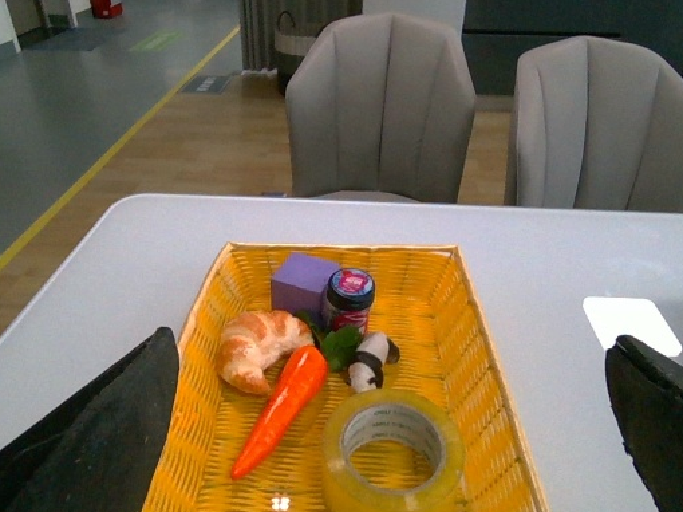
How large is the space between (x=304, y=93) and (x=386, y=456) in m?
0.986

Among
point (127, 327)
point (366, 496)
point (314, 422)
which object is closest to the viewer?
point (366, 496)

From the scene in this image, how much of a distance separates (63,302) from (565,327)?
1.947ft

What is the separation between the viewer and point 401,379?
1.727ft

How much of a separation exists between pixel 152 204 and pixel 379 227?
36.8cm

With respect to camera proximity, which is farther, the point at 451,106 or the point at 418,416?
the point at 451,106

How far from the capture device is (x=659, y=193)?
3.749ft

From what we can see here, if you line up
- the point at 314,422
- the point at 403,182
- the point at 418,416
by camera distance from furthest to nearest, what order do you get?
the point at 403,182 → the point at 314,422 → the point at 418,416

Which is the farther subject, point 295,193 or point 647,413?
point 295,193

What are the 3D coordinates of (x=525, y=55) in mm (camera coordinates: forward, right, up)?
(1119, 392, 426)

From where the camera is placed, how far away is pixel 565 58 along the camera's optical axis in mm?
1107

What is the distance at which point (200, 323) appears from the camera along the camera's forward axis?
514mm

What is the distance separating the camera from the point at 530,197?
107.8cm

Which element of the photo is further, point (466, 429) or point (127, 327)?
point (127, 327)

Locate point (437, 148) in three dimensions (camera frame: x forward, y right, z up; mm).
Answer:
(1277, 230, 259)

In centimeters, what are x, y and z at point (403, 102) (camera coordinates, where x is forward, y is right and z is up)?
(128.8, 15.1, 37.3)

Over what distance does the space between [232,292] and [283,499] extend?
24.1 centimetres

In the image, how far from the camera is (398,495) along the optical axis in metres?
0.379

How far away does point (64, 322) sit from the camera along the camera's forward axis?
2.014 ft

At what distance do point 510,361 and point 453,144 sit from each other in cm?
77.8

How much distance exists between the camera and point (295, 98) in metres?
1.261

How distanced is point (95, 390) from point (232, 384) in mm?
429

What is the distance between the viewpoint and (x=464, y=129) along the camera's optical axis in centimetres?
120.9
